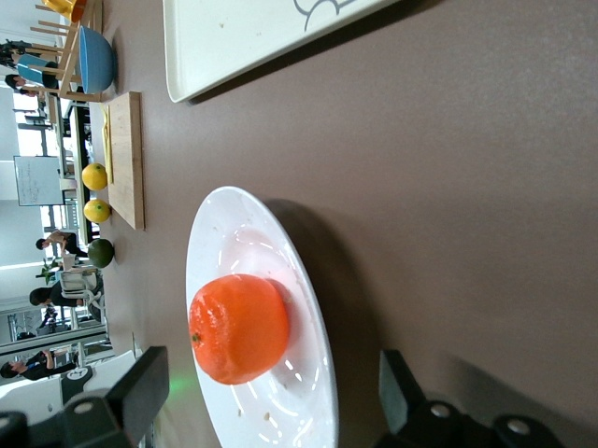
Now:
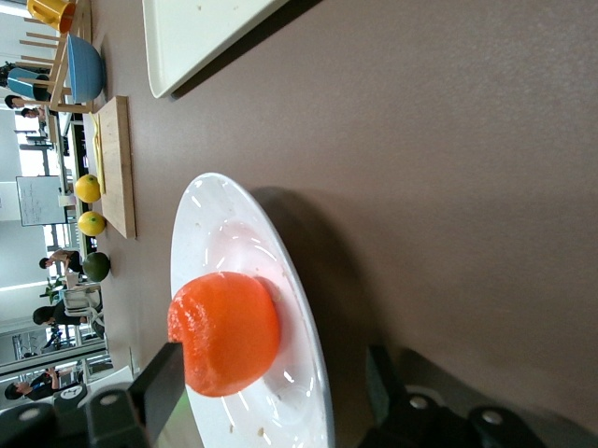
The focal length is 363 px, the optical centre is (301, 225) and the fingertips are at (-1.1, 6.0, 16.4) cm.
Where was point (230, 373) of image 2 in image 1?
[245, 365]
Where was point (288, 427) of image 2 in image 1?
[293, 413]
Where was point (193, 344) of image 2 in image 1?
[215, 339]
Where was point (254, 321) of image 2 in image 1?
[268, 320]
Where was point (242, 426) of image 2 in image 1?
[249, 410]
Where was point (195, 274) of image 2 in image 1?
[212, 274]
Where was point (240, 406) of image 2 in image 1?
[248, 393]
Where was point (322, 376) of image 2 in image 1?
[329, 369]
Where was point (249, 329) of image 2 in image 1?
[263, 326]
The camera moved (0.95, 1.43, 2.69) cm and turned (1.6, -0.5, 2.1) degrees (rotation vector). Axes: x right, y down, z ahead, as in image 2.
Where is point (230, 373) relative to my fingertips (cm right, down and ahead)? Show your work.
Same point in image 1: (245, 365)
Lens distortion: small
With the camera's turn undone = (245, 365) rotated by (-1.6, 0.5, -2.1) degrees = (253, 379)
Parallax in x = 253 - 230 = 23 px
Pixels from centre = 253 - 301 = -48 px
Depth = (focal length * move right - pixels from centre * move ahead) / parallax = (363 * 0.95 - (-48) * 2.69) / 23 = (344.85 - (-129.12)) / 23 = 473.97 / 23 = 20.6 cm
Right of the camera = (x - centre x) * depth / focal length = (230 - 301) * 20.6 / 363 = -4.0 cm
Down from the camera = (y - centre y) * depth / focal length = (373 - 225) * 20.6 / 363 = 8.4 cm
From the fingertips = (right, down, depth) - fingertips = (-4.0, 8.4, 20.6) - (-1.1, 6.0, 16.4) = (-2.9, 2.4, 4.2) cm
Is that point where the fingertips would close? no
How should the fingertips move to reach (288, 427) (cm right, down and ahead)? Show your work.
Same point in image 1: (293, 413)
Lens distortion: small
With the camera's turn undone = (293, 413) rotated by (-1.6, 0.5, -2.1) degrees = (303, 426)
Parallax in x = 303 - 288 = 15 px
Pixels from centre = 303 - 301 = 2 px
Depth = (focal length * move right - pixels from centre * move ahead) / parallax = (363 * 0.95 - 2 * 2.69) / 15 = (344.85 - 5.38) / 15 = 339.47 / 15 = 22.6 cm
Right of the camera ~ -0.8 cm
Down from the camera ~ 12.7 cm
From the fingertips = (right, down, depth) - fingertips = (-0.8, 12.7, 22.6) - (-1.1, 6.0, 16.4) = (0.3, 6.7, 6.2) cm
Is that point where the fingertips would close? no
